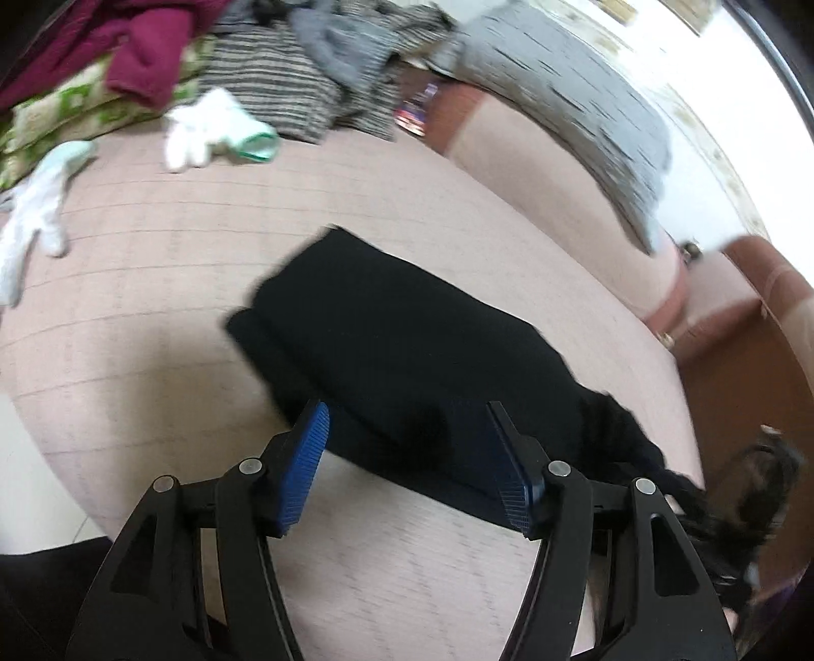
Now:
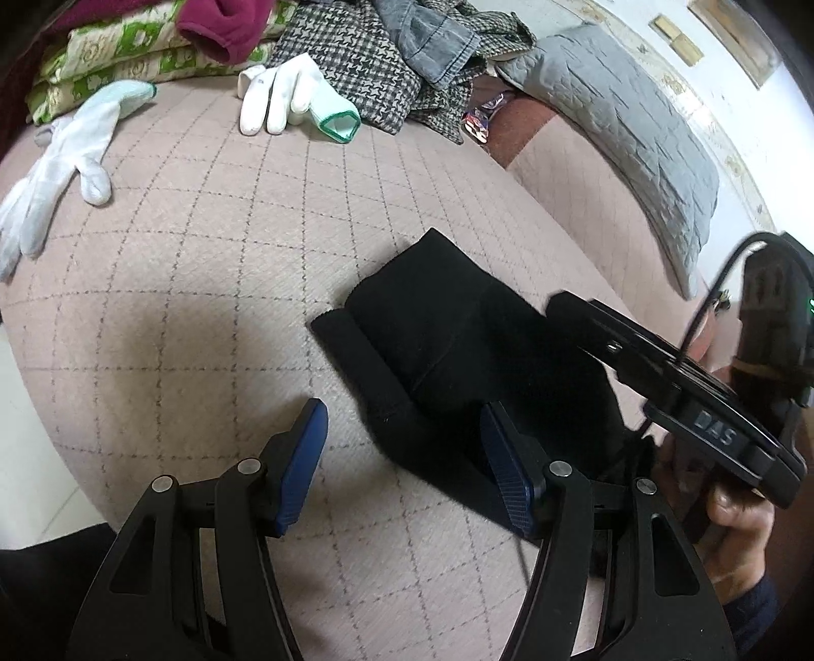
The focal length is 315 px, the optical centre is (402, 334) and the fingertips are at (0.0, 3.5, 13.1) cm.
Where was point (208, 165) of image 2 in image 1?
[141, 207]
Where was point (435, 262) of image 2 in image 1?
[338, 255]
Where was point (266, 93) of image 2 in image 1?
[186, 132]
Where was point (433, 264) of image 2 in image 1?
[336, 257]
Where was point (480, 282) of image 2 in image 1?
[388, 267]
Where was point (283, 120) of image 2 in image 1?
[204, 153]
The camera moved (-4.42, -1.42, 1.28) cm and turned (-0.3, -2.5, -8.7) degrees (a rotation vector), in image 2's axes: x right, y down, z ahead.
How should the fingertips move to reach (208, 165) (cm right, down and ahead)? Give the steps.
Match in image 1: (141, 207)
Lens distortion: too large to triangulate
Depth by eye ≈ 15.0 cm
Right of the camera ≈ -12.3 cm
Down from the camera ≈ -10.7 cm
Offset = (right, down, depth) − fingertips = (-12.3, -10.7, 15.0) − (0.0, 3.5, 13.1) = (-12.3, -14.2, 1.9) cm
Between the fingers? no
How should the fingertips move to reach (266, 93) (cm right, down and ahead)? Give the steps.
Match in image 1: (186, 132)
Lens distortion: too large to triangulate
Depth by eye ≈ 17.5 cm
Right of the camera ≈ -10.6 cm
Down from the camera ≈ -18.9 cm
Offset = (right, down, depth) − fingertips = (-10.6, -18.9, 17.5) − (0.0, 3.5, 13.1) = (-10.6, -22.4, 4.4) cm
Between the fingers? no
